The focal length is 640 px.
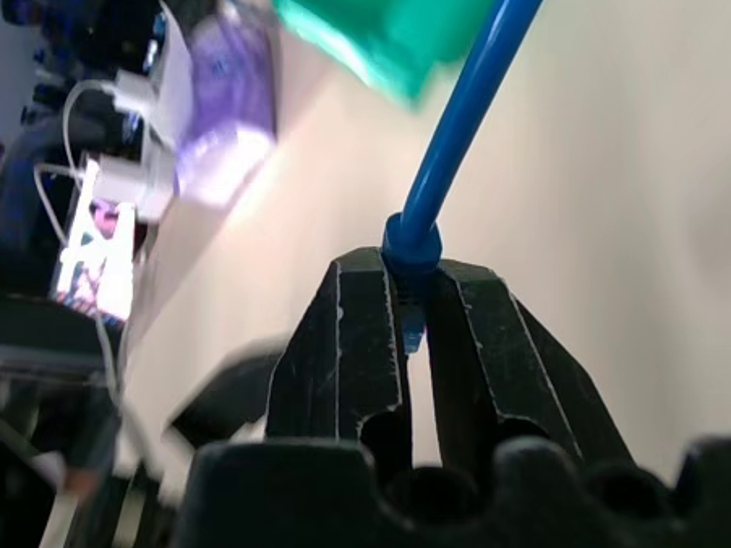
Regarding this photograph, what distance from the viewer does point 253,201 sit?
1.560 feet

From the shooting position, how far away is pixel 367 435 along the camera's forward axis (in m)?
0.066

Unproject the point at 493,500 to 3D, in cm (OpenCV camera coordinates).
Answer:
(1.1, 2.0, 5.8)

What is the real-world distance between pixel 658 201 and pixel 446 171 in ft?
0.362

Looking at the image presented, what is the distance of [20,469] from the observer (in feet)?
0.743

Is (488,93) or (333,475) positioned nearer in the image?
(333,475)

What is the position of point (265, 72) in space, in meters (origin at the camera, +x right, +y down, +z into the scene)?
(-0.075, -0.150, 0.473)

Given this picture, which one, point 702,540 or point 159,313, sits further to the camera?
point 159,313

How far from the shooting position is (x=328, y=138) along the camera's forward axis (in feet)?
1.229

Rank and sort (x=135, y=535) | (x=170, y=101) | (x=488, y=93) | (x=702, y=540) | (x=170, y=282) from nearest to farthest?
(x=702, y=540), (x=488, y=93), (x=135, y=535), (x=170, y=101), (x=170, y=282)

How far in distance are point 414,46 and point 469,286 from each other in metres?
0.173

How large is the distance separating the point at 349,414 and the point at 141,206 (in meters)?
0.704

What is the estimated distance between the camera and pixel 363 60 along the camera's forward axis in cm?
24.2

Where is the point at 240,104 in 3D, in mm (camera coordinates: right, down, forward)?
(-86, -117, 440)

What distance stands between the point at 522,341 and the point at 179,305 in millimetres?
582

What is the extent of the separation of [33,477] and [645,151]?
9.09 inches

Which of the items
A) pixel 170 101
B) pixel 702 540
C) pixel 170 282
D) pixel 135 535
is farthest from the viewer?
pixel 170 282

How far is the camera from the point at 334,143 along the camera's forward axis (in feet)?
1.202

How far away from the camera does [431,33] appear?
0.236 m

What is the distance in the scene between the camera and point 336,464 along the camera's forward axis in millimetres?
60

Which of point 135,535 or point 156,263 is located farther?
point 156,263

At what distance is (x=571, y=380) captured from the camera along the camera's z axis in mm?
74

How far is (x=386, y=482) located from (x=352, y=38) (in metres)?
0.207
